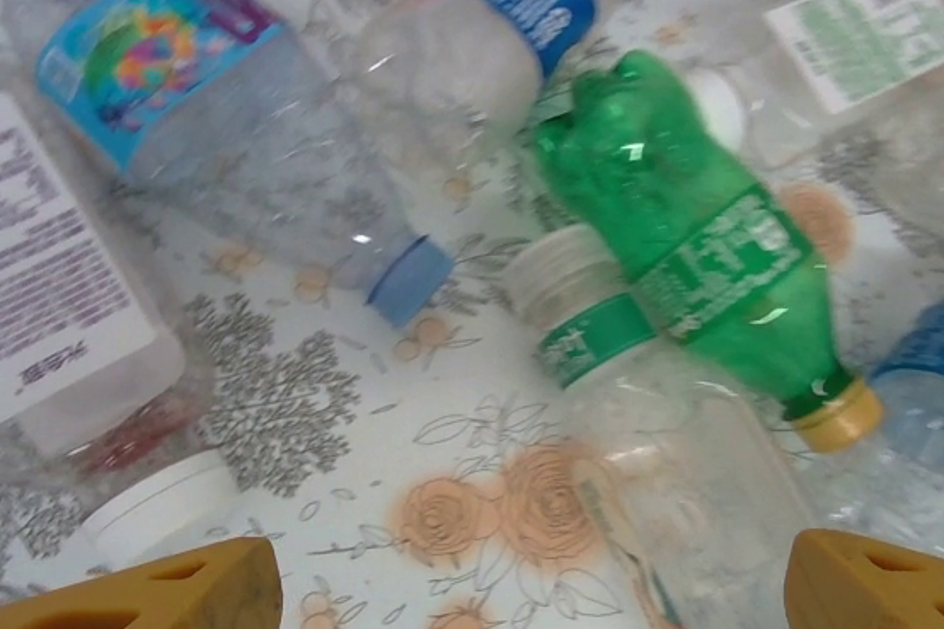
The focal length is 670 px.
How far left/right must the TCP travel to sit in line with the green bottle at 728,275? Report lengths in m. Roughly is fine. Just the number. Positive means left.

-0.07

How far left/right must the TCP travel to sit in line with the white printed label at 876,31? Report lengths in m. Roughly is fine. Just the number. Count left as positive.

-0.15

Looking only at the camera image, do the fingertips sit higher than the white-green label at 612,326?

No.

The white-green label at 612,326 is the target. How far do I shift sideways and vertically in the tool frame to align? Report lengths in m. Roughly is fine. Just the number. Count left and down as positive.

[-0.03, 0.03]

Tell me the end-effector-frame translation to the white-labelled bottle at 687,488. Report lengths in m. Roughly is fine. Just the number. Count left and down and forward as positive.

[-0.05, 0.06, 0.09]

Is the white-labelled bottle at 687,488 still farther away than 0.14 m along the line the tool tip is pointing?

No.

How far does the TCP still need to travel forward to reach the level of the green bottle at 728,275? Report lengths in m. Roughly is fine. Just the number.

0.14

